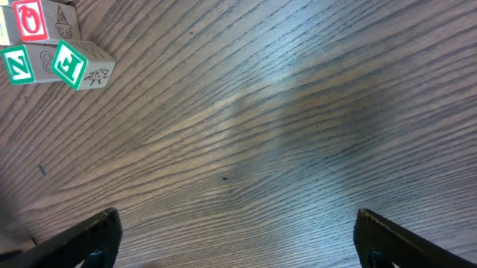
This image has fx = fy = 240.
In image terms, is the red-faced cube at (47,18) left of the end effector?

Yes

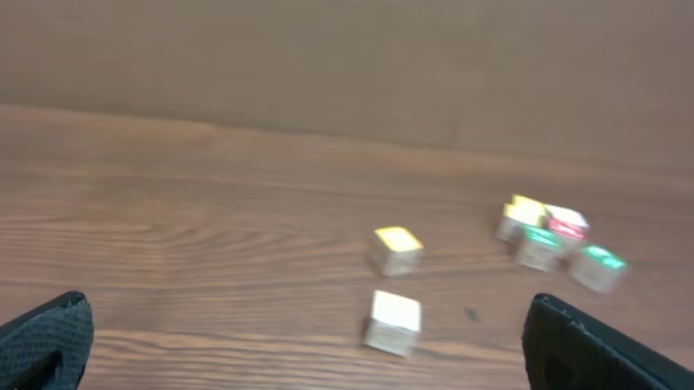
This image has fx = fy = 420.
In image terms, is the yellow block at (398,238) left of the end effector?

No

